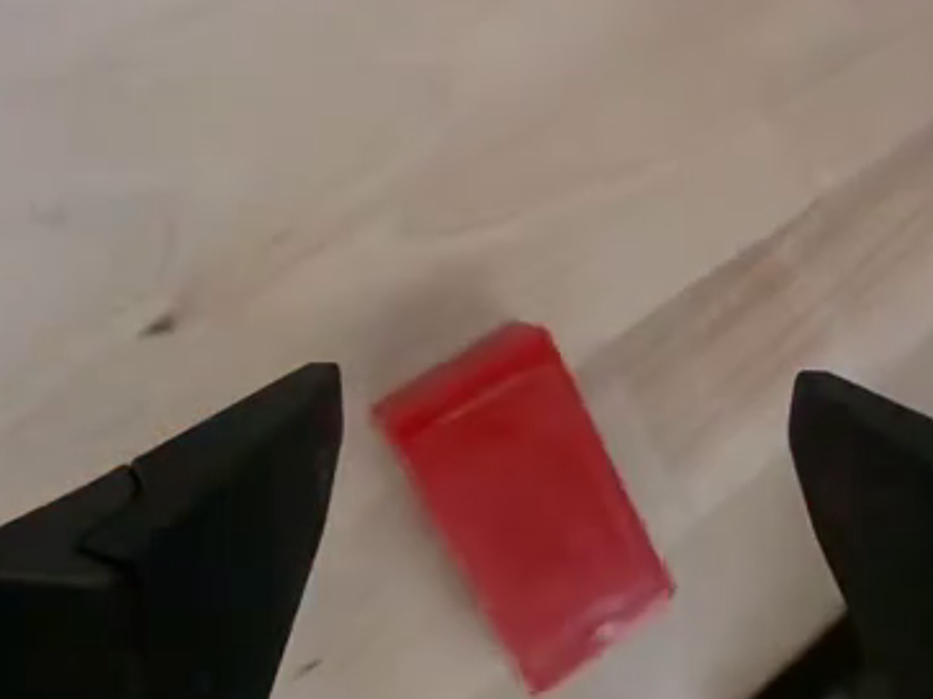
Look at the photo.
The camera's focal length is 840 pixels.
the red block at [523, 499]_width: 0.036 m
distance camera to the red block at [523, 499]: 0.152 m
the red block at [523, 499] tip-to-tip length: 0.062 m
